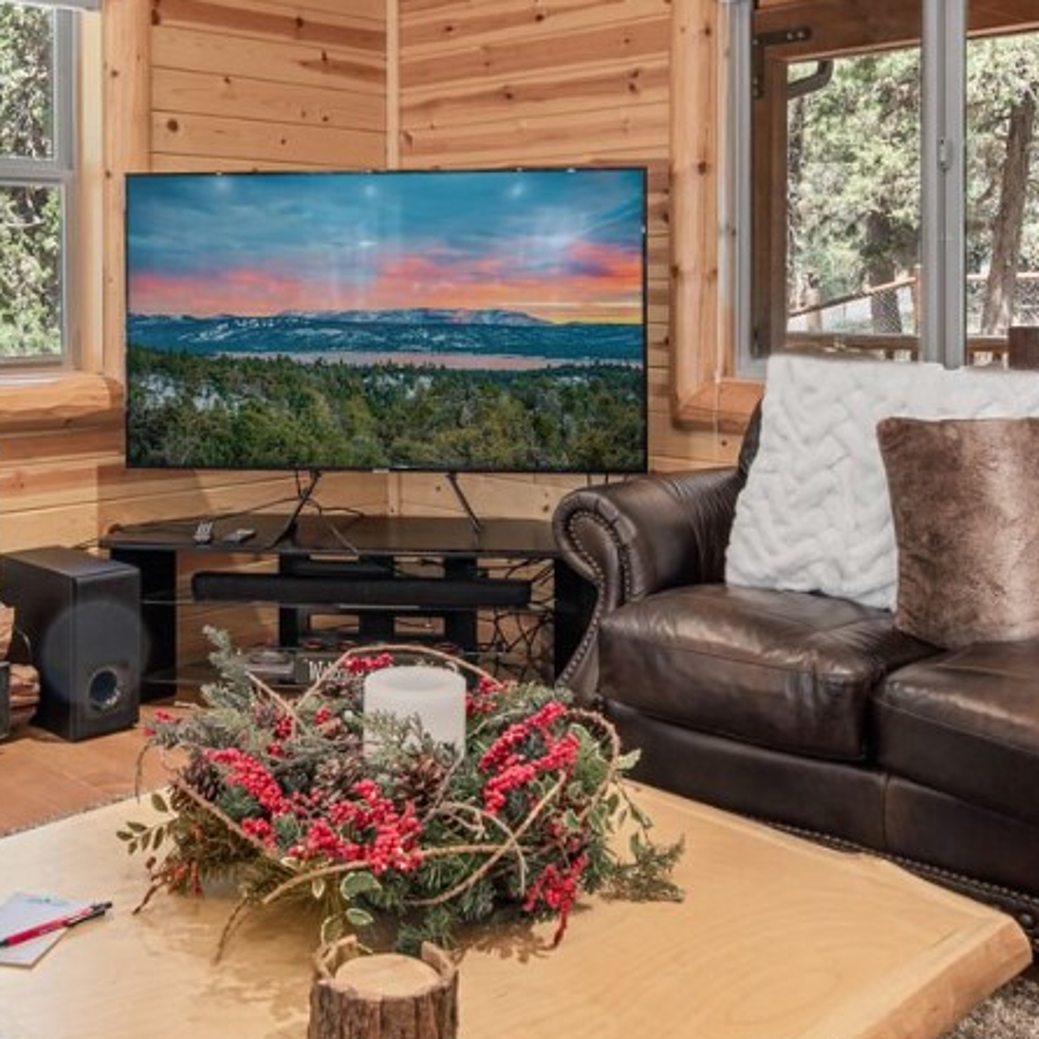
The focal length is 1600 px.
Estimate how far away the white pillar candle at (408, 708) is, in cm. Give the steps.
Opposite edges: (360, 708), (468, 708)
Actual size ≈ 12.2 cm
Size in pixels = 468 − 360 = 108 px
Distance from the camera = focal length × actual size ÷ size in pixels = 1600 × 12.2 ÷ 108 = 180.7 cm
